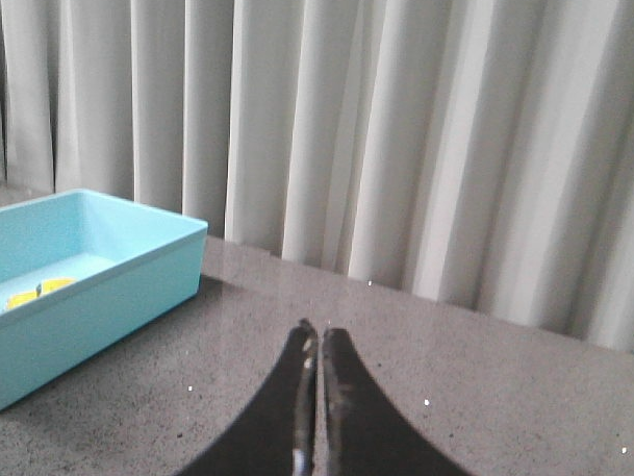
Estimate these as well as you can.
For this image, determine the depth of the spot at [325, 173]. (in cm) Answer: 81.6 centimeters
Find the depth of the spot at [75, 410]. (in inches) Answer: 19.0 inches
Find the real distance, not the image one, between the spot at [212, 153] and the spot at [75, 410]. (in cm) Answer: 52.5 centimeters
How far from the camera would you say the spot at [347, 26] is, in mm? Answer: 731 millimeters
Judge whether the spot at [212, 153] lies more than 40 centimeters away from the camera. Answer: yes
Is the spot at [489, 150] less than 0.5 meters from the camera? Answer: no
